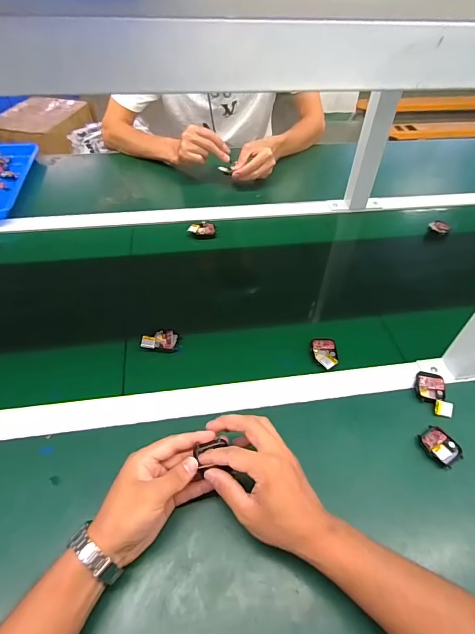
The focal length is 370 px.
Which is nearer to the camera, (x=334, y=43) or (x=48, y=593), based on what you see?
(x=334, y=43)

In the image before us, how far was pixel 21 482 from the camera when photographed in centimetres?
42.1

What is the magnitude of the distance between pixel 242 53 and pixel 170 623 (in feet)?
1.54

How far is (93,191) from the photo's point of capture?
0.86 metres

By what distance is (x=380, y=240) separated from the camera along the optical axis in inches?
32.05

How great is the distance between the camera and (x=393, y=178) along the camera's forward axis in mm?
1171

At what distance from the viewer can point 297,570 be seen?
37.4 cm

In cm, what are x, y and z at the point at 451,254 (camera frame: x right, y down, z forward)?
(38.8, -11.2, 66.6)

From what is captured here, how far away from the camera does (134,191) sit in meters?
0.88

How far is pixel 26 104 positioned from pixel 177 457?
2.35 metres

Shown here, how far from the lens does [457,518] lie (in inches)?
15.88

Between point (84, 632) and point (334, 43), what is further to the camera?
point (84, 632)

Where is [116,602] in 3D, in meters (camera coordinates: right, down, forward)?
(-0.113, 0.268, 0.350)

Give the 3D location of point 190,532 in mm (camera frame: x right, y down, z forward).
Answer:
(-49, 227, 392)

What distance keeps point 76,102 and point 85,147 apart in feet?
2.79

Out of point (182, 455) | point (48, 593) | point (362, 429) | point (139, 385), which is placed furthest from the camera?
point (139, 385)

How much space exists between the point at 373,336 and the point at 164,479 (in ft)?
1.26

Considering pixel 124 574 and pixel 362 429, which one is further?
pixel 362 429

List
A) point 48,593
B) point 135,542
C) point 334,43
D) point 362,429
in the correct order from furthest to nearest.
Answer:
point 362,429, point 135,542, point 48,593, point 334,43

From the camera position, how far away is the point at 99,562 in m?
0.33

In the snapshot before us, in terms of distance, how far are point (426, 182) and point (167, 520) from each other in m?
1.12

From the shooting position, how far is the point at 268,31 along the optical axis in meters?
0.23

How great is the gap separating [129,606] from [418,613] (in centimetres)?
25.5
